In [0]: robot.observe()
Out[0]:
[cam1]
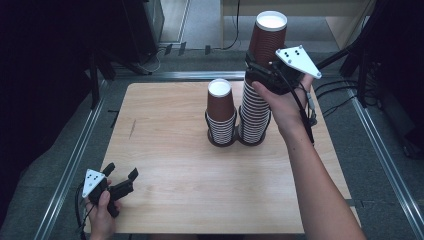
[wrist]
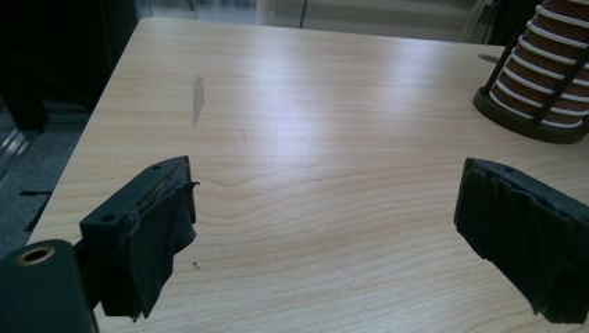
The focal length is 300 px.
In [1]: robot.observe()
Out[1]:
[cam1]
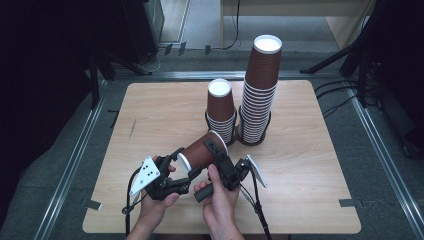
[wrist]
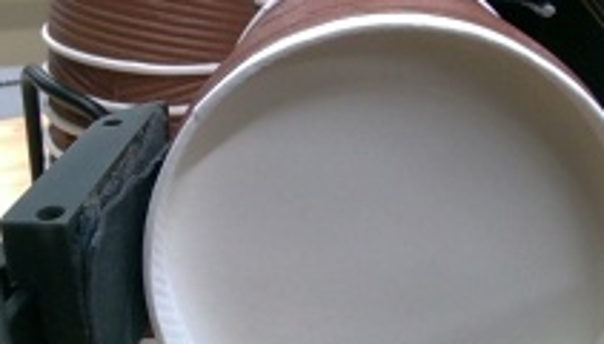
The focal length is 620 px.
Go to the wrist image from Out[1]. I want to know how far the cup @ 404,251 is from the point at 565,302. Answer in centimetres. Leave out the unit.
2.3
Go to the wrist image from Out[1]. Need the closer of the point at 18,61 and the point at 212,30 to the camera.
point at 212,30
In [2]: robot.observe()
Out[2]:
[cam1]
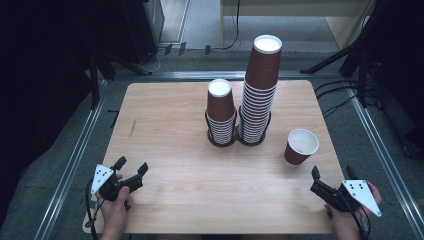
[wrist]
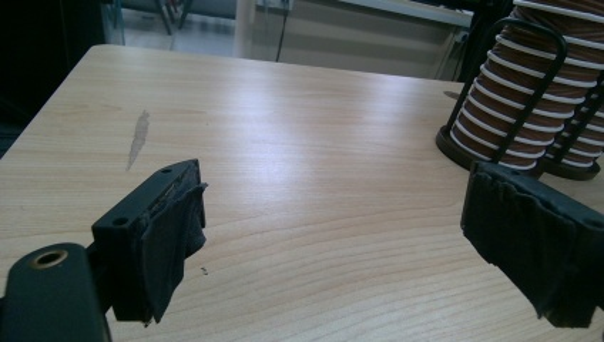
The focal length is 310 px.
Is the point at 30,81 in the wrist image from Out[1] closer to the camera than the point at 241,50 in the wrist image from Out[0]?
yes
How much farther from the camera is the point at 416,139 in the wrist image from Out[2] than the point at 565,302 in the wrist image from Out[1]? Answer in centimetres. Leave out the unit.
25.5
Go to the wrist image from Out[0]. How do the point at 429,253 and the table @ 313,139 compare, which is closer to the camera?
point at 429,253
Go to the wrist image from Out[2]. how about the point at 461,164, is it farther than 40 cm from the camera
no
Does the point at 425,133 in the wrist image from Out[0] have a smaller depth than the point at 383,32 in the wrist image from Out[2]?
yes
